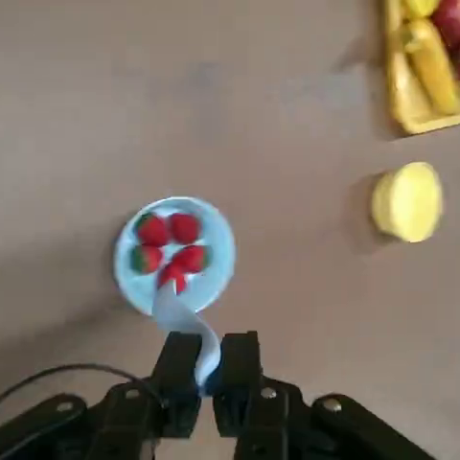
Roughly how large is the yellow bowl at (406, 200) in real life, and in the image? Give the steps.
Physical size ~ 11.2 cm
Edges: (406, 164), (406, 241)
Apparent size = 241 - 164 = 77 px
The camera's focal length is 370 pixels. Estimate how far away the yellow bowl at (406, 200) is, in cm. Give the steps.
Depth = focal length * physical size / apparent size = 370 * 11.2 / 77 = 53.8 cm
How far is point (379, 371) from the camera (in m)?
0.615
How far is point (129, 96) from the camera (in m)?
0.368
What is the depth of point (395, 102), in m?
0.558
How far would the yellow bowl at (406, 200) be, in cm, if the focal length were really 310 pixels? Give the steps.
Depth = focal length * physical size / apparent size = 310 * 11.2 / 77 = 45.1 cm
